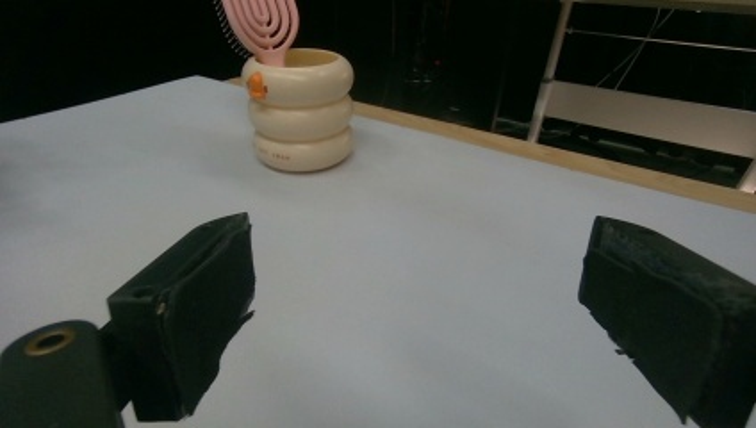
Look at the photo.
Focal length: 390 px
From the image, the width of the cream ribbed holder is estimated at 0.09 meters.
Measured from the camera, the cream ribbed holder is 0.33 meters away.
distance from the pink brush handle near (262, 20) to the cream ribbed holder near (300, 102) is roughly 0.08 meters
